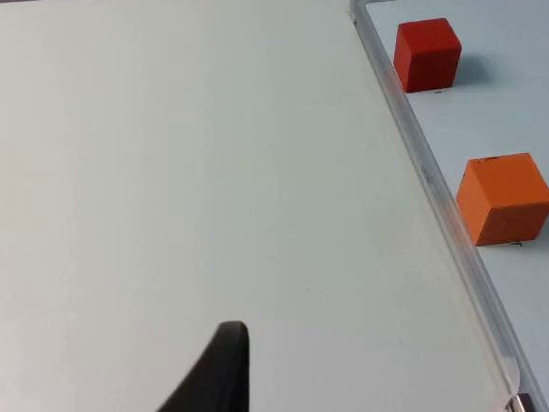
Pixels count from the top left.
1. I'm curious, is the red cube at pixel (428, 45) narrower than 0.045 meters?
no
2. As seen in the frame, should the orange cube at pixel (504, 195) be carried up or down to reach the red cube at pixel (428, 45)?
up
